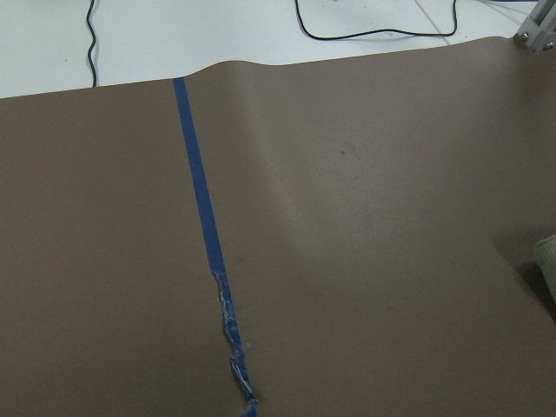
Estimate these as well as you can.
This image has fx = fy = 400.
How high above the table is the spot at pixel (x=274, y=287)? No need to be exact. 0.00 m.
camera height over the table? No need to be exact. 0.26 m.
